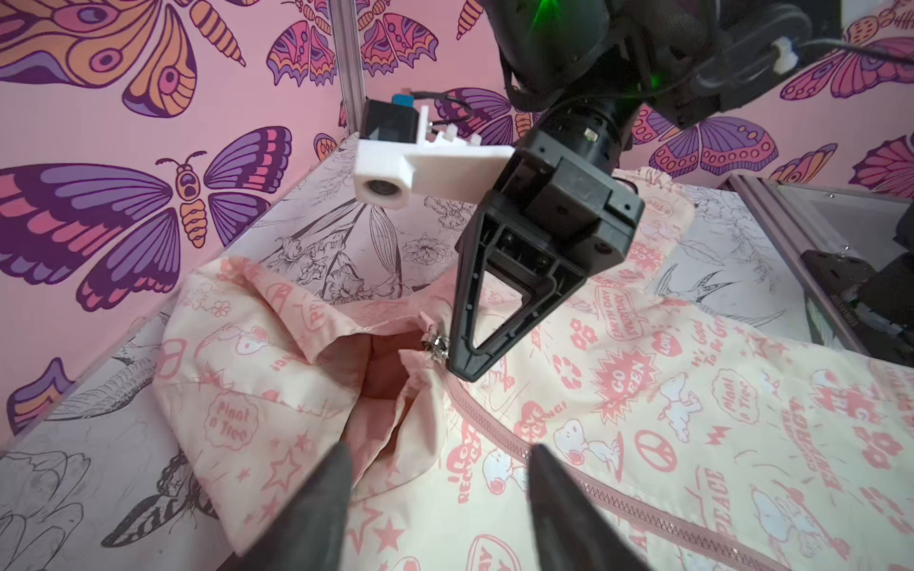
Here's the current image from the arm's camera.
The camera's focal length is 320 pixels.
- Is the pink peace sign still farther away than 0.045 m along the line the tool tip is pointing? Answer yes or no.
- Yes.
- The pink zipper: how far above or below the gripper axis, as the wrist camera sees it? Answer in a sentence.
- From the hand camera's perspective, the pink zipper is offset from the gripper centerline by 0.159 m down.
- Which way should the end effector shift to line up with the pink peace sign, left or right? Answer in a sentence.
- To grasp the pink peace sign, the jaws have to slide right.
